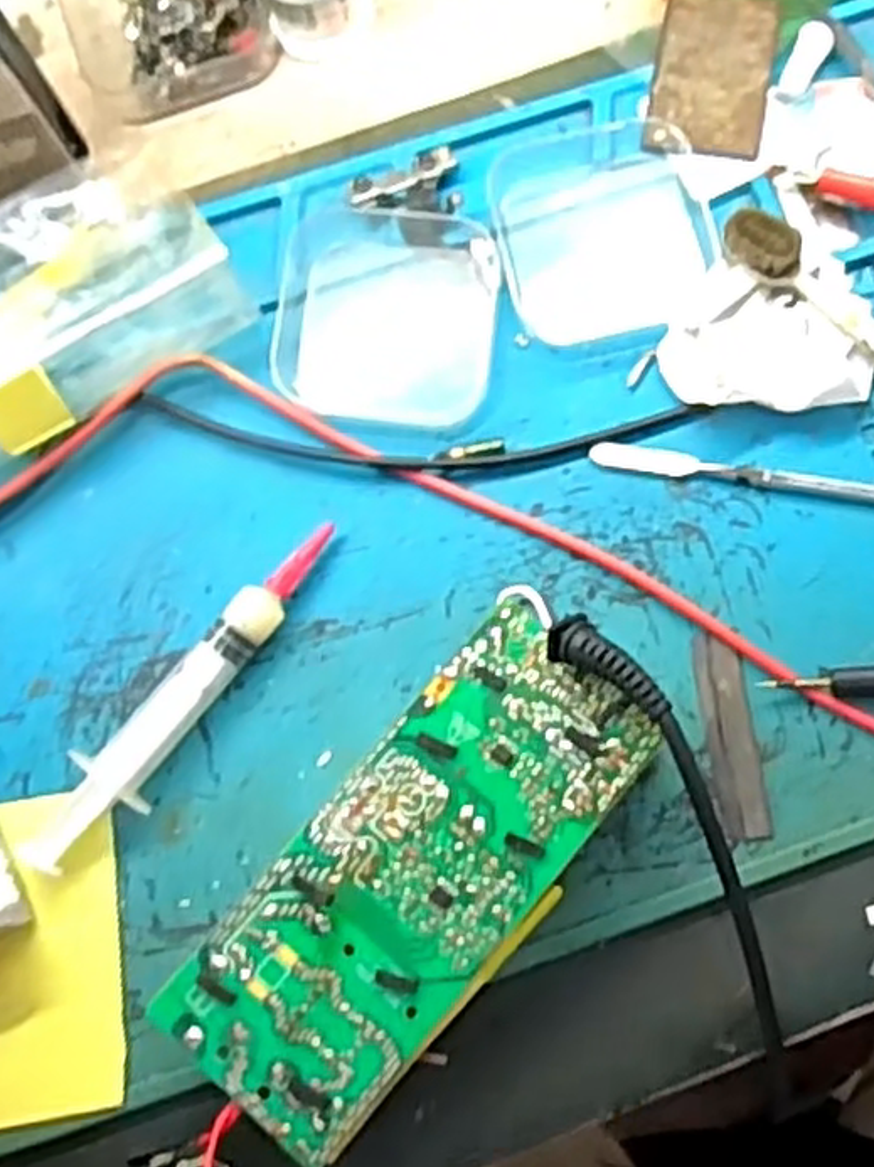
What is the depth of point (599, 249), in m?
0.337
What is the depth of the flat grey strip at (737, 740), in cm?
30.1
